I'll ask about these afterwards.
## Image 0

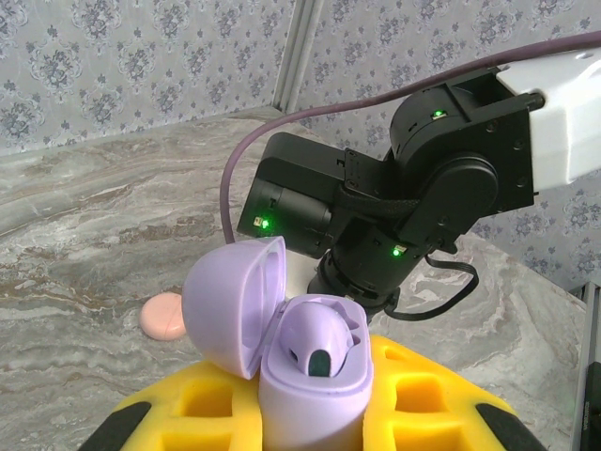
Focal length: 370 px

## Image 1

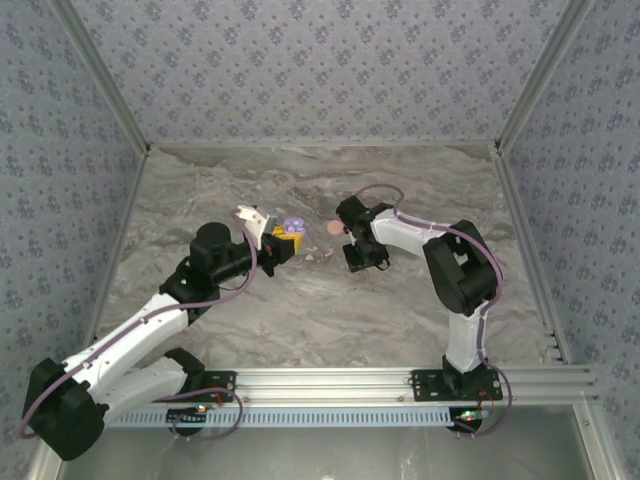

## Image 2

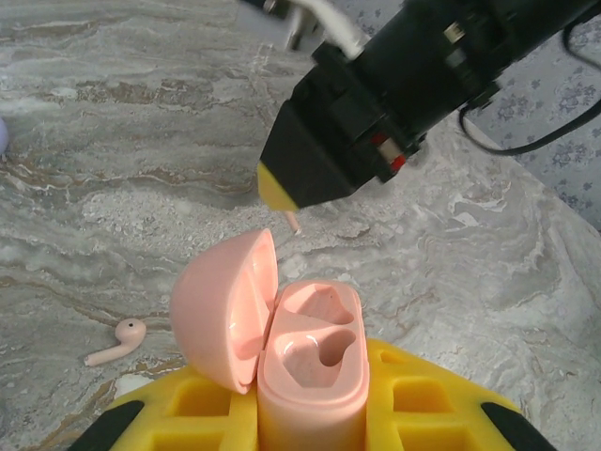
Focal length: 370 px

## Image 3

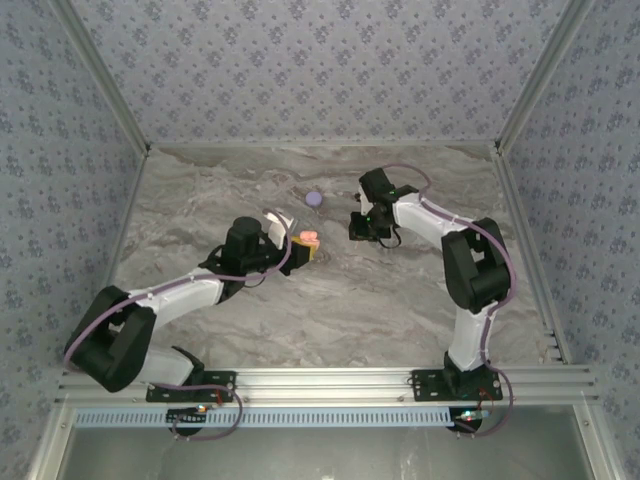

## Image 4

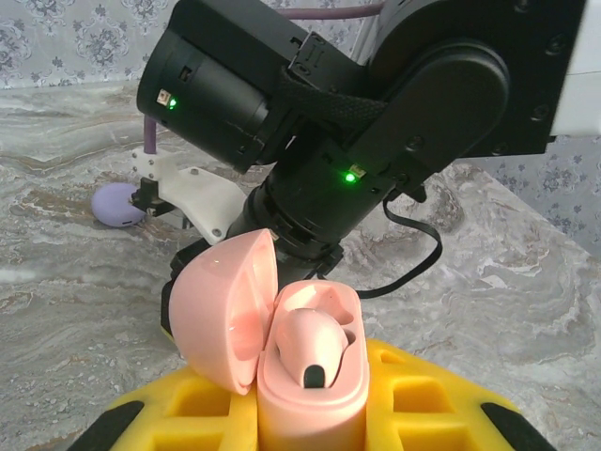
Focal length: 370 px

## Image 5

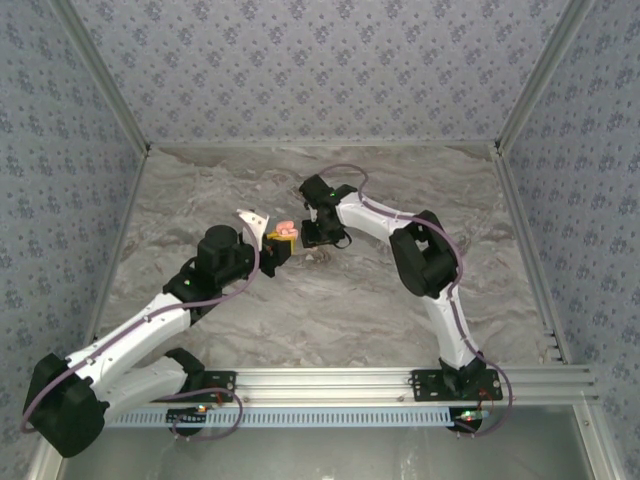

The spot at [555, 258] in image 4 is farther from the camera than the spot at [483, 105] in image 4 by 0.41 metres.
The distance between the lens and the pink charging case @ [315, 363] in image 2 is 0.07 metres.
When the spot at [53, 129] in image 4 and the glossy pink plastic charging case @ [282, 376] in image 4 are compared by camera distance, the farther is the spot at [53, 129] in image 4.
